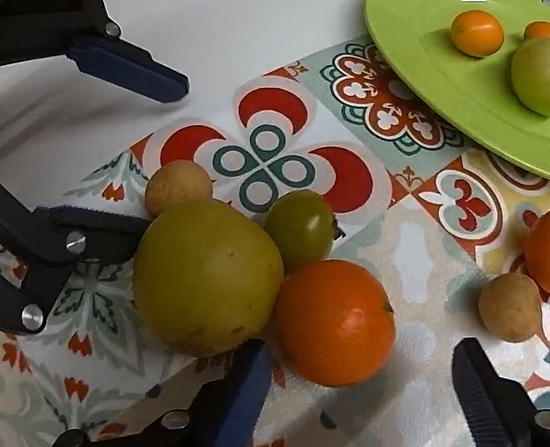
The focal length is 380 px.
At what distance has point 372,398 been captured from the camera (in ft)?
0.421

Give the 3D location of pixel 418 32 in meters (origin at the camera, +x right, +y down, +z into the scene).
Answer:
(0.085, -0.123, 0.209)

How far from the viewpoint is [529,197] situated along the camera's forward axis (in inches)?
6.59

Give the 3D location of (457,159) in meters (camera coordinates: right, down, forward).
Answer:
(0.091, -0.034, 0.176)

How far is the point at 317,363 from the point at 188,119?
5.22 inches

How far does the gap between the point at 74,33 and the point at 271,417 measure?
162 millimetres

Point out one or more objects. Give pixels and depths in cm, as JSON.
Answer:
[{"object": "big dimpled yellow-green citrus", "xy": [208, 278], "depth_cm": 10.3}, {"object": "glossy orange", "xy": [335, 322], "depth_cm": 10.4}]

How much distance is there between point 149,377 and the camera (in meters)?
0.132

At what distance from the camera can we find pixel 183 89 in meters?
0.164

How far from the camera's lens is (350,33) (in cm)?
21.7

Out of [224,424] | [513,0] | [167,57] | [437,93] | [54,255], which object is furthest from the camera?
[513,0]

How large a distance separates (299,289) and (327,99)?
11.6 centimetres

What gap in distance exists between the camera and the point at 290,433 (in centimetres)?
12.3

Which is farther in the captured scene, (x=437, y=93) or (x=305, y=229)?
(x=437, y=93)

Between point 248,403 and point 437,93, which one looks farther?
point 437,93

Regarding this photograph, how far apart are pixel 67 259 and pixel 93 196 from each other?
6.6cm

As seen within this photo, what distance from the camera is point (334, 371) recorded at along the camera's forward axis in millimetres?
105

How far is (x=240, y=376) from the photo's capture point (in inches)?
3.75
